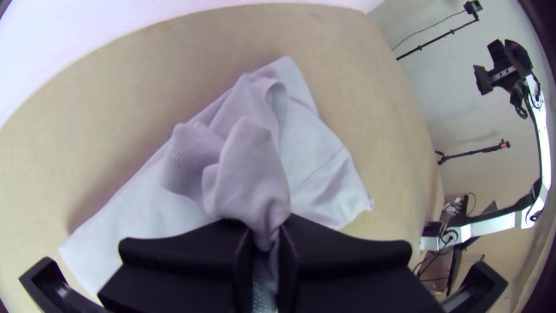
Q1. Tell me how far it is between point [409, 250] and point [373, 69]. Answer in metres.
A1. 0.47 metres

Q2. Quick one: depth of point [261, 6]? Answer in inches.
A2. 11 inches

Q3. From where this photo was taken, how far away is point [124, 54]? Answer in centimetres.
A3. 17 centimetres

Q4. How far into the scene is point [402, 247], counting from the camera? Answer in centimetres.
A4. 4 centimetres

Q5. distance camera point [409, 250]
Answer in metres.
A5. 0.04 metres

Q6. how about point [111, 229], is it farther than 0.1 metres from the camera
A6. yes

